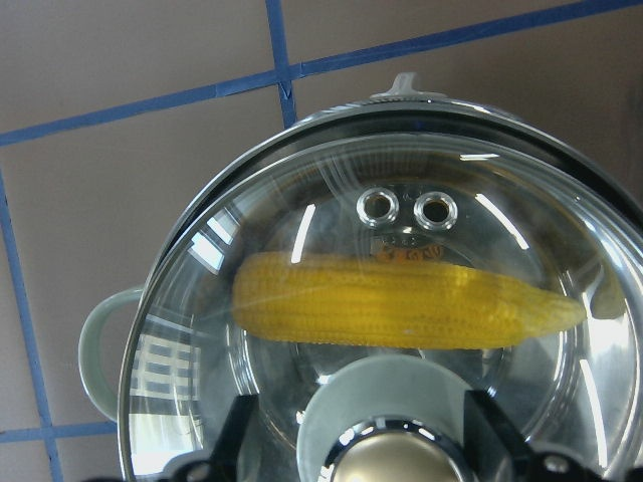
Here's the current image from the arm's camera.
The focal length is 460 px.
1. the point at (x=350, y=407) further from lens than the point at (x=116, y=401)
No
2. Of the two, the knob seen at (x=392, y=461) and the point at (x=603, y=44), which one is farther back?
The point at (x=603, y=44) is more distant.
3. How much distance separates the camera from the point at (x=234, y=244)? Roughly is fine.
That's 9in.
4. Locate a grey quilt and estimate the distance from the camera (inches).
This image doesn't seem to have a grey quilt in it.
